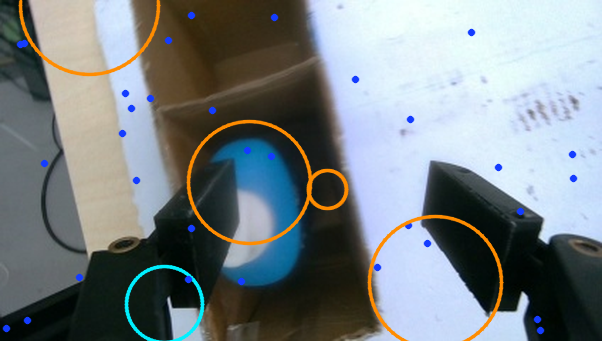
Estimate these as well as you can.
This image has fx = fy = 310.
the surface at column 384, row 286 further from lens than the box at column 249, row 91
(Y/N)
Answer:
Y
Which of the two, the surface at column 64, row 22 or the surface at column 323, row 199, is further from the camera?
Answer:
surface at column 64, row 22
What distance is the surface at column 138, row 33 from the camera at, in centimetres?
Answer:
17.3
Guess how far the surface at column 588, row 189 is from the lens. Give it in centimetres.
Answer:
31.4
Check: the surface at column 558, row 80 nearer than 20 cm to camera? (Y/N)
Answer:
N
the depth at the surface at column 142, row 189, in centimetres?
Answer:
35.0
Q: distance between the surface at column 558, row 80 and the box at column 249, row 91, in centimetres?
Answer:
33.6
